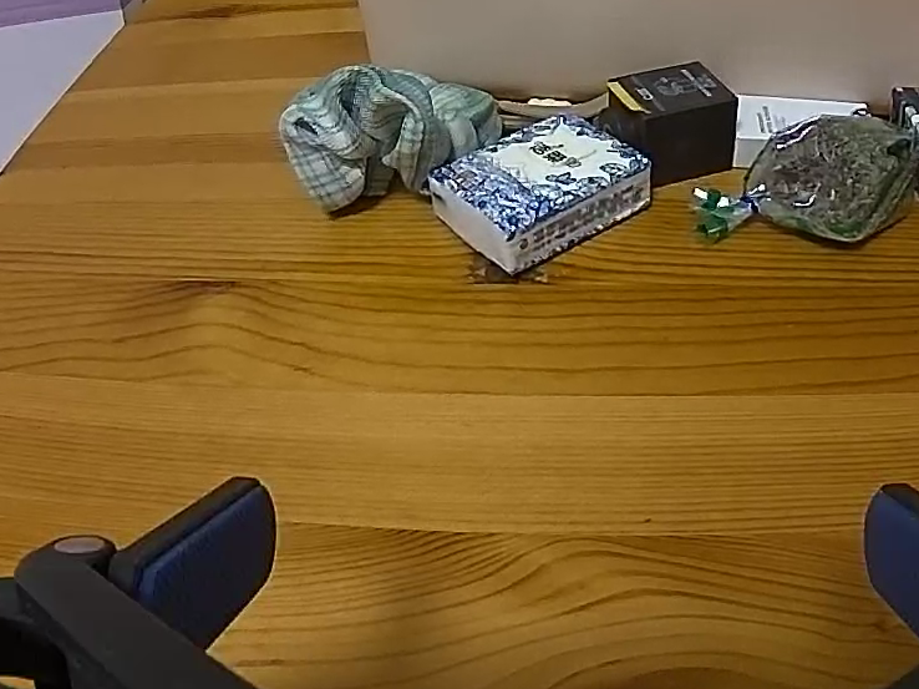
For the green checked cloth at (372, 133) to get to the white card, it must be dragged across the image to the right.
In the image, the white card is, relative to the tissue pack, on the right.
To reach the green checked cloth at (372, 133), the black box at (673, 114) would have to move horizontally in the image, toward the left.
